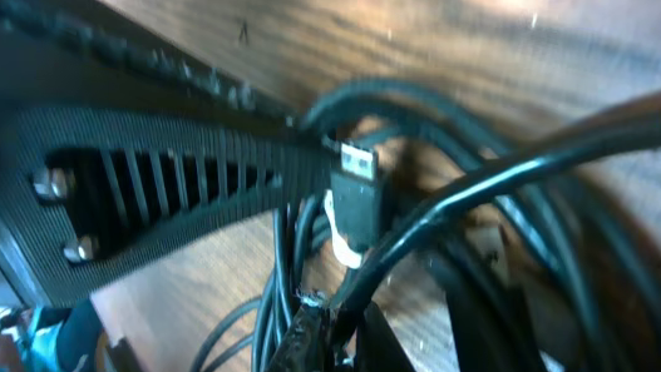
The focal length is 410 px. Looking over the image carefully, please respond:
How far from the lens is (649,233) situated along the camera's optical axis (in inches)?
2.58

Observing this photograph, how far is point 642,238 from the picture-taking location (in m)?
0.066

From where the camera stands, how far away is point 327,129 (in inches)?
4.19

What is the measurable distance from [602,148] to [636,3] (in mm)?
23

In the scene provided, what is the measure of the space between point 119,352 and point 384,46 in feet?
1.450

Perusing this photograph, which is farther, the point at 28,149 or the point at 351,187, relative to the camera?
the point at 351,187

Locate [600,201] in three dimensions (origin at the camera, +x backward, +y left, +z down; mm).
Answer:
(-70, -48, 3)

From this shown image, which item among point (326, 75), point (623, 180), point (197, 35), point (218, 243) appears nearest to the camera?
point (623, 180)

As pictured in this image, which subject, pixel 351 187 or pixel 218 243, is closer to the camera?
pixel 351 187

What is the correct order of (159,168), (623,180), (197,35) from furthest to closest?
1. (197,35)
2. (159,168)
3. (623,180)

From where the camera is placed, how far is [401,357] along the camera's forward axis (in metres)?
0.067

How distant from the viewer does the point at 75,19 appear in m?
0.090

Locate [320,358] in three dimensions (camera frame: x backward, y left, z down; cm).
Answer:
(-6.6, 0.1, 2.8)

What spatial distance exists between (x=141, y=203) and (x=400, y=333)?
0.078m

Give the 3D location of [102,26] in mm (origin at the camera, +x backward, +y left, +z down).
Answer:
(-92, 51, -36)

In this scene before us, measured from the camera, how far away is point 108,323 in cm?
48.3

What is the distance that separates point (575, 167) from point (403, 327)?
66 mm

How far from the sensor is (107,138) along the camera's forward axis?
0.082 metres

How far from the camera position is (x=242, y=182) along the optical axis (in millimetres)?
105

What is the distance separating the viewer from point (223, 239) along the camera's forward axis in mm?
195

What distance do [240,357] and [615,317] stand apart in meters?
0.181

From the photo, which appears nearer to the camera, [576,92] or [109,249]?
[576,92]

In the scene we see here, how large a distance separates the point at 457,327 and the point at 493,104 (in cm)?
4.7
